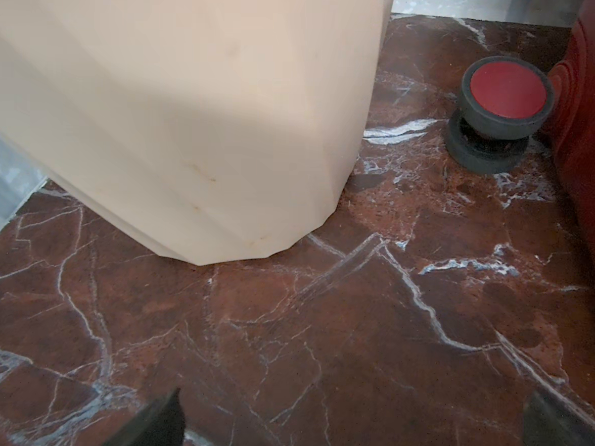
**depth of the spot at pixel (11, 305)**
About 20 centimeters.

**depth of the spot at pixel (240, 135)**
About 11 centimeters.

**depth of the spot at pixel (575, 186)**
About 17 centimeters.

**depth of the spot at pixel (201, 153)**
About 11 centimeters.

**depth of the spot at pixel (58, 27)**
About 8 centimeters.

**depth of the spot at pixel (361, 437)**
About 14 centimeters.

